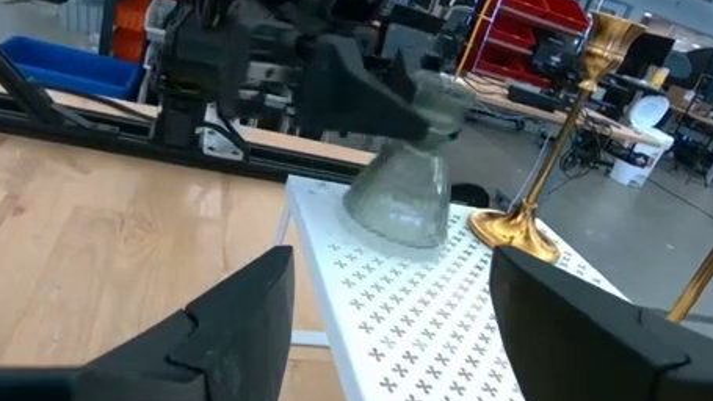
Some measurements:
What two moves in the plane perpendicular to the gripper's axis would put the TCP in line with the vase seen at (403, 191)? 26 mm right, 60 mm down
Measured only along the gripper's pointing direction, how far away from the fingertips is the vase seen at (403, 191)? 187 mm
